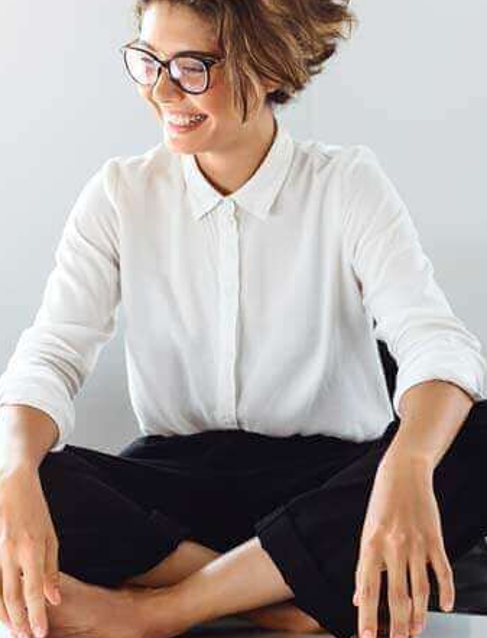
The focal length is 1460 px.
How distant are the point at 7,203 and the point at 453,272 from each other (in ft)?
2.90

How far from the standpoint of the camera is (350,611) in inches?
57.2

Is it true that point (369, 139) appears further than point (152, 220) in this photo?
Yes

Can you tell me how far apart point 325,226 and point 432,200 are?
105cm

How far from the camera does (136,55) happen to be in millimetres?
1680

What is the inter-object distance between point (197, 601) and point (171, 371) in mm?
449

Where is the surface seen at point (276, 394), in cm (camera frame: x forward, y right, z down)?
(183, 4, 9)

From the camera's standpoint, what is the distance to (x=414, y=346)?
5.20ft

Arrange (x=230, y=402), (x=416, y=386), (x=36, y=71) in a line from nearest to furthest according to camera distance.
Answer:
(x=416, y=386) → (x=230, y=402) → (x=36, y=71)

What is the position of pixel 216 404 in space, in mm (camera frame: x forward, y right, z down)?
(1854, -35, 108)

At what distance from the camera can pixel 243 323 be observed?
1838mm

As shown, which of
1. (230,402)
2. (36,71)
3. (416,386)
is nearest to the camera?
(416,386)

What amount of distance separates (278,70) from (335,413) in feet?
1.43

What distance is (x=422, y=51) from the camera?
9.42ft

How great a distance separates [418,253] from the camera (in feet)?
5.70

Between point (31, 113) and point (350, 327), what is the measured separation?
896mm

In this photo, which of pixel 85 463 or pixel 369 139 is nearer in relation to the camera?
pixel 85 463

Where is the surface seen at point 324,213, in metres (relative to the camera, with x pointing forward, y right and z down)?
(1.83, 0.10, -0.13)

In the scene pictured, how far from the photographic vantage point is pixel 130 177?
1.91 meters

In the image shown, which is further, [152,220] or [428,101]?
[428,101]

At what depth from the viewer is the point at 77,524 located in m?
1.56

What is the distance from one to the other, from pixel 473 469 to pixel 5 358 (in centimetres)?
118

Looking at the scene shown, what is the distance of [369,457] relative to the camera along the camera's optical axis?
1482 millimetres
